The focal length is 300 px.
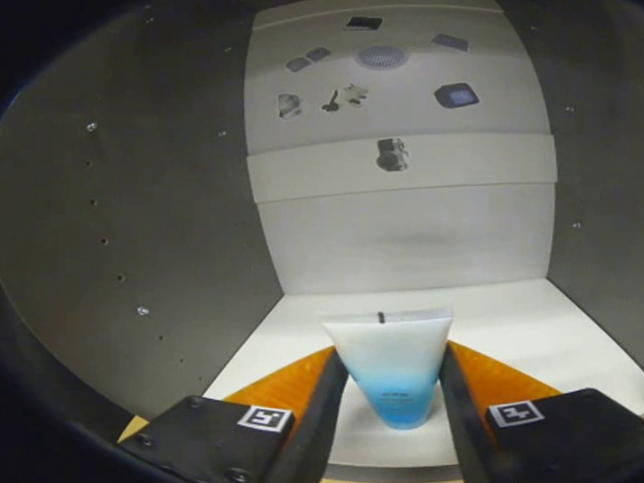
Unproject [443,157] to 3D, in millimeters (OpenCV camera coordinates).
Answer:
(132, -111, 302)

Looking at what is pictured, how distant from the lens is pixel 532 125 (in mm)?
259

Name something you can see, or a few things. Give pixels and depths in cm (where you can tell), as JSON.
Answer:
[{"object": "pale back panel", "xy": [401, 236], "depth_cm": 34.3}, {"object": "round vent", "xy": [382, 58]}]

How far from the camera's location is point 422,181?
12.43 inches

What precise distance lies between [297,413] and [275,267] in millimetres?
325

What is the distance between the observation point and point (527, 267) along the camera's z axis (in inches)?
12.07

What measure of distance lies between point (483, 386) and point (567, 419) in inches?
1.54

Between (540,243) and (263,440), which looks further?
(540,243)

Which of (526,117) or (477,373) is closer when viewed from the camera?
(477,373)

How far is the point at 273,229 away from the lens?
0.39 meters

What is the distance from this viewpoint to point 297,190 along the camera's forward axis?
360 mm

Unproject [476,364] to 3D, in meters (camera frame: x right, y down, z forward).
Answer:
(0.063, 0.061, 0.104)

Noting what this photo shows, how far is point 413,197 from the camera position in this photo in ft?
1.06

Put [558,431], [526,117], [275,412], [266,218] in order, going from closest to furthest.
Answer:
[558,431] → [275,412] → [526,117] → [266,218]

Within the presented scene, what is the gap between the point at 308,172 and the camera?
350mm

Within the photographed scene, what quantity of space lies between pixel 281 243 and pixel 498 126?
0.32m

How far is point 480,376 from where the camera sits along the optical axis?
92 millimetres

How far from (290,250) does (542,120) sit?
375mm
